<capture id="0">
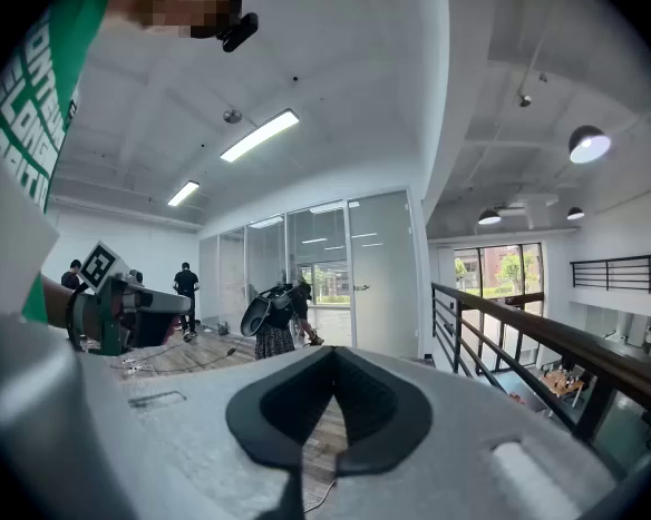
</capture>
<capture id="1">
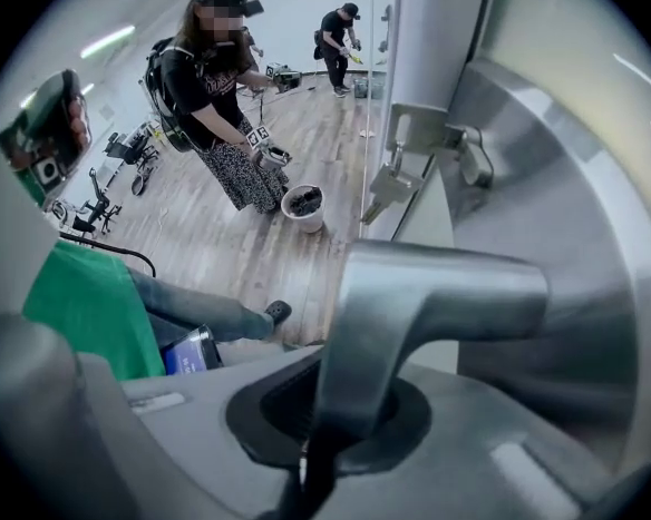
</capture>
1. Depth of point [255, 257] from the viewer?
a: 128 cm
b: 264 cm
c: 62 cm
a: 128 cm
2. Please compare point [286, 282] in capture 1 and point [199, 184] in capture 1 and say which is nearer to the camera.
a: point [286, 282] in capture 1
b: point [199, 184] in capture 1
a: point [286, 282] in capture 1
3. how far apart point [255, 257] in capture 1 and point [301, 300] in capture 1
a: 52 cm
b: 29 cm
a: 52 cm
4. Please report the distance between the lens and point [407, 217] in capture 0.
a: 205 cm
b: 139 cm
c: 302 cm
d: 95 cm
a: 205 cm
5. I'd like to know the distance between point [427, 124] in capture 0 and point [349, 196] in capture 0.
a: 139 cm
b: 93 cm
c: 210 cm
a: 139 cm
